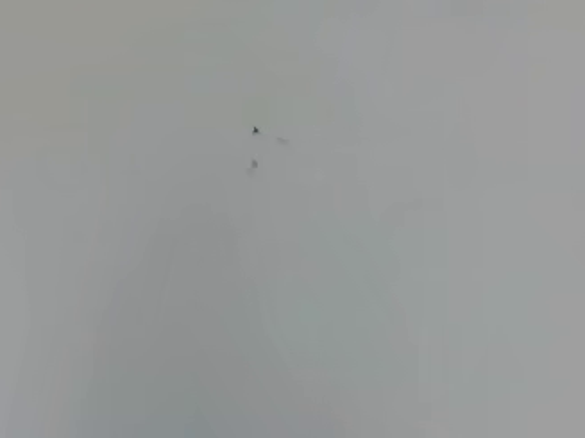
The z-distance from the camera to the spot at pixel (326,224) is 22 in.
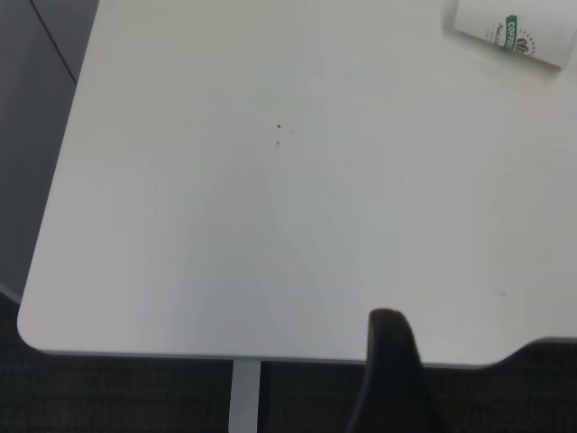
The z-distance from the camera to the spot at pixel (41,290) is 20 in.
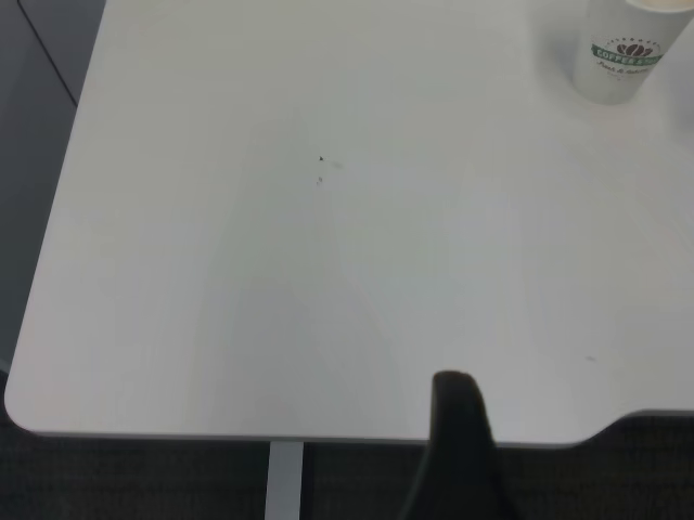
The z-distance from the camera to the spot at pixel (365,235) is 21 in.
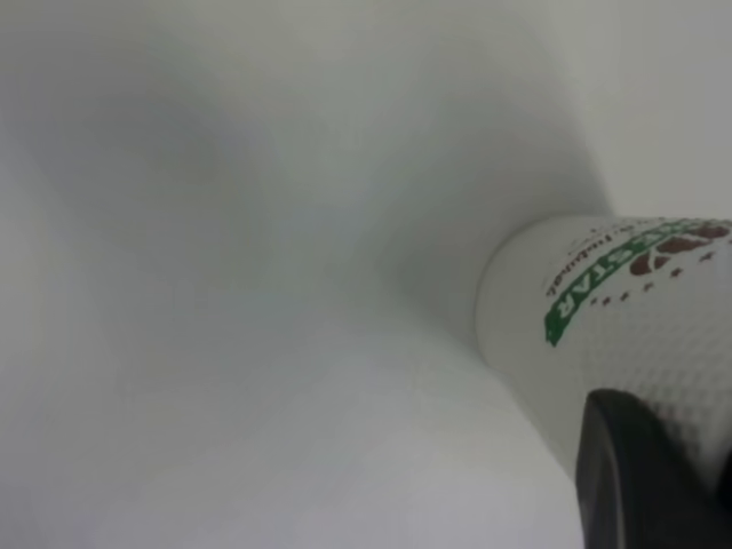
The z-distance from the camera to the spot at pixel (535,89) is 9 in.
